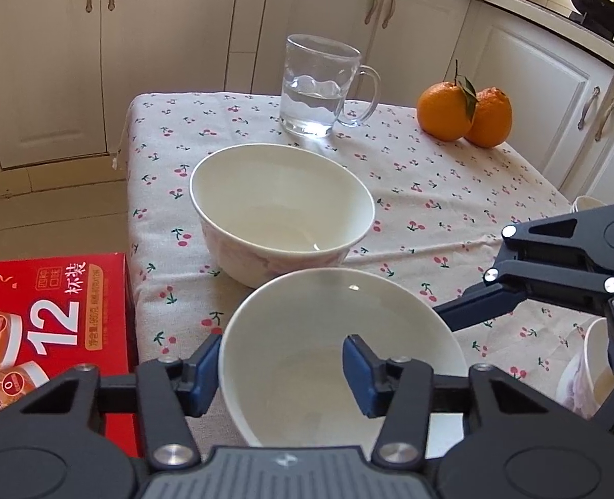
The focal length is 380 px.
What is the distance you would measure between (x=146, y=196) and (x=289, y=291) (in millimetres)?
161

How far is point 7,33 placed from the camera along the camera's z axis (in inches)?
25.71

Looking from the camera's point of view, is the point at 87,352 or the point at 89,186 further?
the point at 89,186

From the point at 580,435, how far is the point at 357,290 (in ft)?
0.455

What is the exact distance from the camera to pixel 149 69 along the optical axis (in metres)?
0.931

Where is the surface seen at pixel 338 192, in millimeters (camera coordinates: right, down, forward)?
(22, -39, 256)

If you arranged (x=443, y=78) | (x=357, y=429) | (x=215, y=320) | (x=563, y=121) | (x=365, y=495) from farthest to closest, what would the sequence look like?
(x=443, y=78), (x=563, y=121), (x=215, y=320), (x=357, y=429), (x=365, y=495)

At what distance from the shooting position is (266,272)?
0.200 m

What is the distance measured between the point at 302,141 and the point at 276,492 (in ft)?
1.218

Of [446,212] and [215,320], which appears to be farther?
[446,212]

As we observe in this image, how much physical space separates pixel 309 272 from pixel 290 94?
0.836 feet

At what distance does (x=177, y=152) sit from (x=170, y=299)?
0.537 feet

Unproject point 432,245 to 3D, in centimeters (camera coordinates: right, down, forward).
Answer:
(10.4, -0.3, 30.5)

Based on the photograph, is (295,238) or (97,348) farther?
(295,238)

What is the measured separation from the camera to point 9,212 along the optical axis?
937mm

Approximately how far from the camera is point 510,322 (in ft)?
0.855

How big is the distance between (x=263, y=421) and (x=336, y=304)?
0.067m

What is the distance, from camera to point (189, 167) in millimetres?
307

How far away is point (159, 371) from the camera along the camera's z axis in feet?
0.313

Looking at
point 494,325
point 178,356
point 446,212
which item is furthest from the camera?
point 446,212

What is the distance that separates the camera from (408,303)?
0.182 m

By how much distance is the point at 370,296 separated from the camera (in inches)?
7.35

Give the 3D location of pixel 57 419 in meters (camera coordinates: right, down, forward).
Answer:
(-0.049, 0.034, 0.059)
